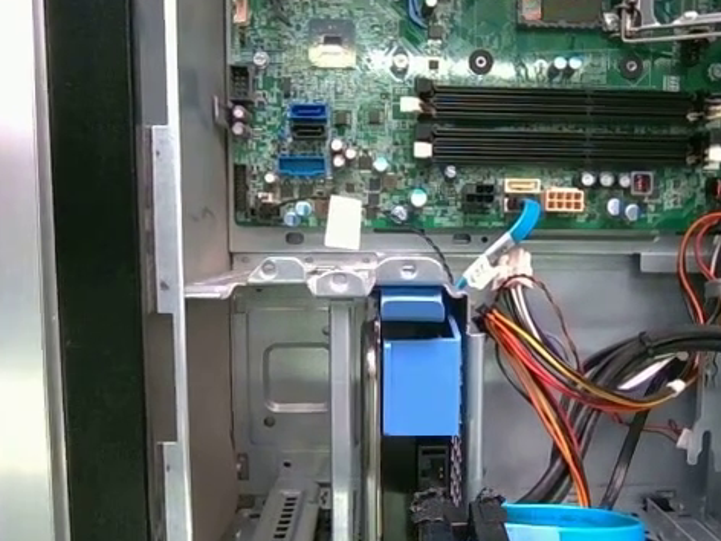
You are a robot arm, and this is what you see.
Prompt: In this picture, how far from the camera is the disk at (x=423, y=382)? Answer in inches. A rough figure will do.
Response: about 6 in

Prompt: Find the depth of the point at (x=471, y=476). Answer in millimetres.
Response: about 174 mm

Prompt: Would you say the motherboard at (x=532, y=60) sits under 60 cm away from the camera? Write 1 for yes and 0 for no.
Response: 1

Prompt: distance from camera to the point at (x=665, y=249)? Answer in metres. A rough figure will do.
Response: about 0.31 m

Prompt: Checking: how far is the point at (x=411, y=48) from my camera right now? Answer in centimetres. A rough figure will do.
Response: about 30 cm

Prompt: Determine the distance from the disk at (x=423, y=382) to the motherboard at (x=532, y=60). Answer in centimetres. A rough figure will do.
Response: about 20 cm

